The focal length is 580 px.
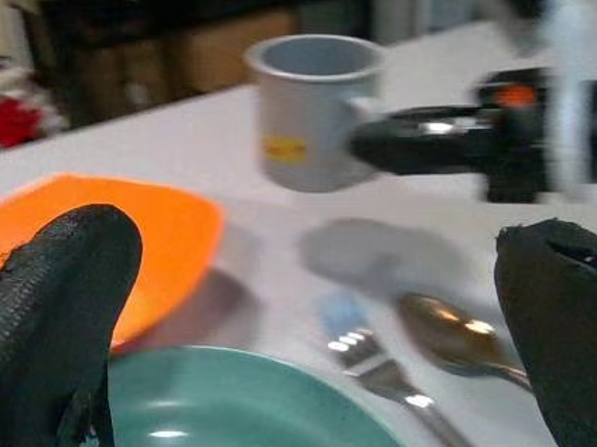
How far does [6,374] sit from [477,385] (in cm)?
28.2

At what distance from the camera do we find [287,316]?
352 mm

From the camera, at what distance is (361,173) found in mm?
344

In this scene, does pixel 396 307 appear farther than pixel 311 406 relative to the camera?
Yes

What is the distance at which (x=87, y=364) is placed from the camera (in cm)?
7.8

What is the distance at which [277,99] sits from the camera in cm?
33.0

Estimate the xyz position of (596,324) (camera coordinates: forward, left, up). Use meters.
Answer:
(0.076, -0.038, -0.013)

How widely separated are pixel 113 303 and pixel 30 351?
0.084 ft

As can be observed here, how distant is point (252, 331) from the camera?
1.122ft

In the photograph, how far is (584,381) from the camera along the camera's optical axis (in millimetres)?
78

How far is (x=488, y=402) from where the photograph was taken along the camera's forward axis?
295 mm

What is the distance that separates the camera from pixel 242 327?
346mm

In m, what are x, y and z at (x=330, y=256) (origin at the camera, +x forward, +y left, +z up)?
(0.403, -0.022, -0.023)

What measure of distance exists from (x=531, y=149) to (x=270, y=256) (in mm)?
200

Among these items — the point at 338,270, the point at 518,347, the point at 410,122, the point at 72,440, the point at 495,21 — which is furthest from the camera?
the point at 338,270

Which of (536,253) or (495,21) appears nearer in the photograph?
(536,253)

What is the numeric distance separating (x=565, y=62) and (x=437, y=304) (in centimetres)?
14.6

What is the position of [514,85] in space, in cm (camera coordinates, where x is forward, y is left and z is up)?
(25.8, -9.6, 6.1)

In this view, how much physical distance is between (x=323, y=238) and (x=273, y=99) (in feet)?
0.412

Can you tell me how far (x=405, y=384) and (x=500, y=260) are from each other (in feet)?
0.697

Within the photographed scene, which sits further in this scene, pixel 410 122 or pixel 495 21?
pixel 410 122

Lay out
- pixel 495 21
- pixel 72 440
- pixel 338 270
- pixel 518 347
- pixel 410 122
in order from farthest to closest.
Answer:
pixel 338 270
pixel 410 122
pixel 495 21
pixel 518 347
pixel 72 440

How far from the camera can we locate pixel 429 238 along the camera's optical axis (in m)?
0.416
